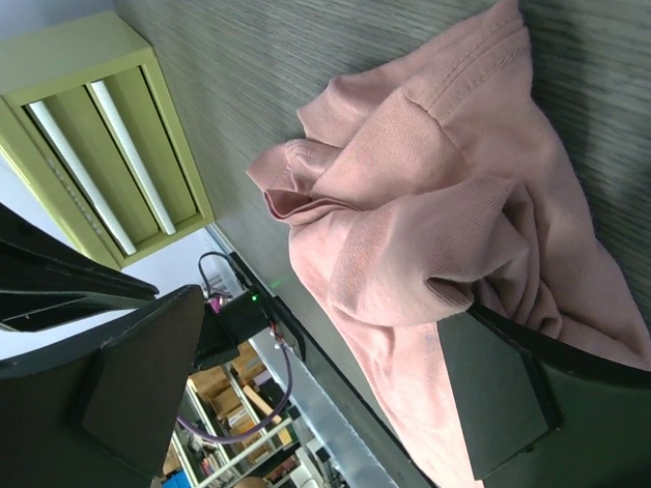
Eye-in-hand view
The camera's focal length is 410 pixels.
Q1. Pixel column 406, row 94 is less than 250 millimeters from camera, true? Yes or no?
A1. Yes

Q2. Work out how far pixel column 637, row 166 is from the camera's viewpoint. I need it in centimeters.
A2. 10 centimeters

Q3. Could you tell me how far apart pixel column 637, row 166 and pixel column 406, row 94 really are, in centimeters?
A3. 6 centimeters

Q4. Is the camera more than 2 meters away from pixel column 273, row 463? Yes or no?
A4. Yes

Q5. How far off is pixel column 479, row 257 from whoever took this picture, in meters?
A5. 0.11 meters

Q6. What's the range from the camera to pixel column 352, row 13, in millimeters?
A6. 156 millimeters

